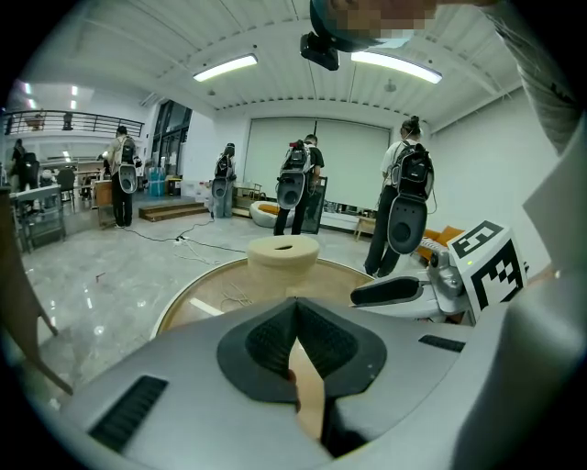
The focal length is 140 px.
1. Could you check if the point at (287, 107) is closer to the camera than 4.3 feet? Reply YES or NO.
NO
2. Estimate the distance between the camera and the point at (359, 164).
9.3 feet
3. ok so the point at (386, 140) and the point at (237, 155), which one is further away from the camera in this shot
the point at (237, 155)
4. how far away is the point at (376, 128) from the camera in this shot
8.2 feet
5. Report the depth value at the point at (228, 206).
9.8 feet
